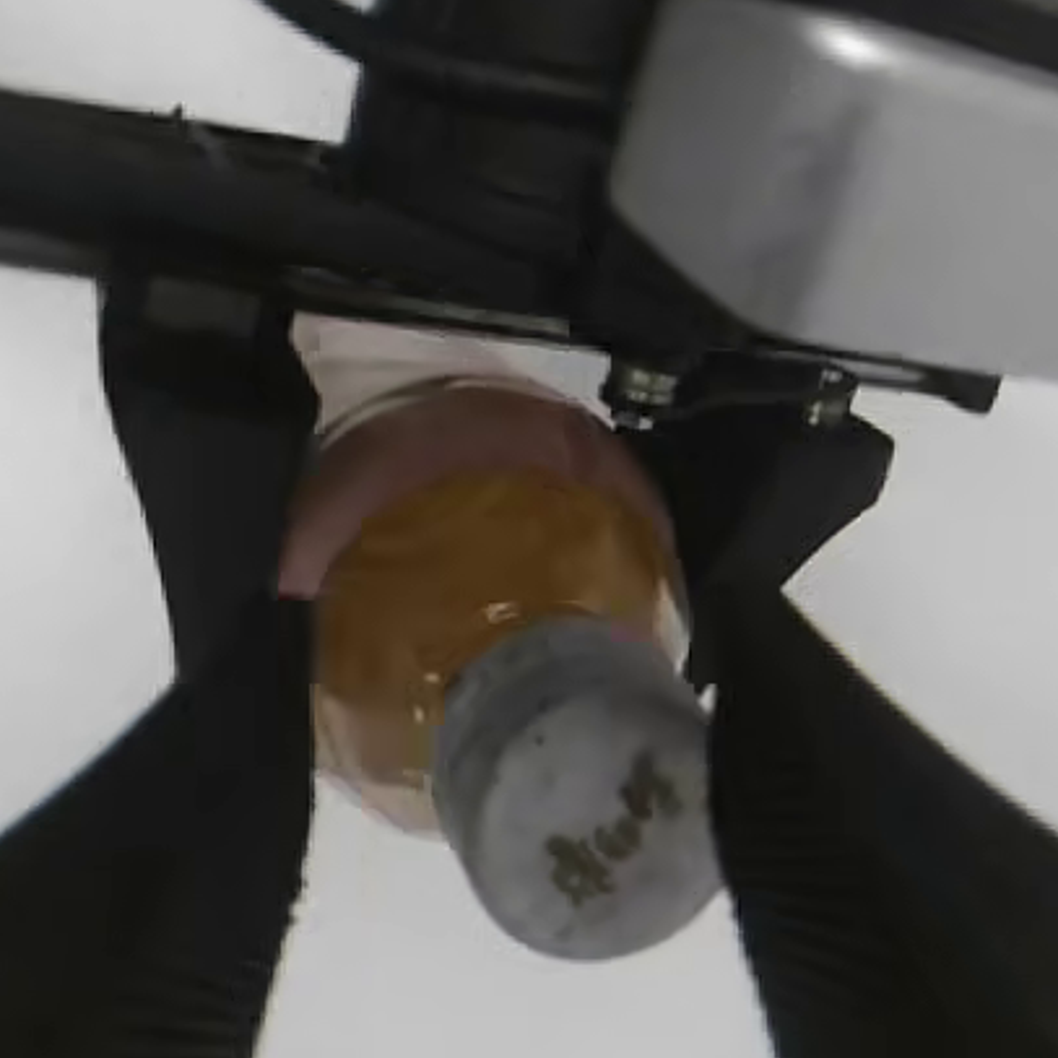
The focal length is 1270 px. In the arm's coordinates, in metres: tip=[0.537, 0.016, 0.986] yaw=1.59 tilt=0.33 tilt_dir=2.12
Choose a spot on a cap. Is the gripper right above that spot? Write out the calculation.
Cap: at (575, 820)
Where the gripper would land: (522, 696)
Gap right in the picture ≈ 0.003 m
Gap up in the picture ≈ -0.009 m
Picture right, in the arm's axes = (cos(yaw), sin(yaw)) = (cos(1.59), sin(1.59)) = (-0.019, 1.000)
Picture up, in the arm's axes = (-sin(yaw), cos(yaw)) = (-1.000, -0.019)
Move = gap right * picture right + gap up * picture up = 0.003 * (-0.019, 1.000) + (-0.009) * (-1.000, -0.019) = (0.009, 0.003) m
Target = tip + move = (0.537, 0.016) + (0.009, 0.003) = (0.546, 0.019) m
Length of the move = sqrt(0.009^2 + 0.003^2) = 0.009 m
Lined up (within 0.02 m)? 0.009 < 0.02, so yes
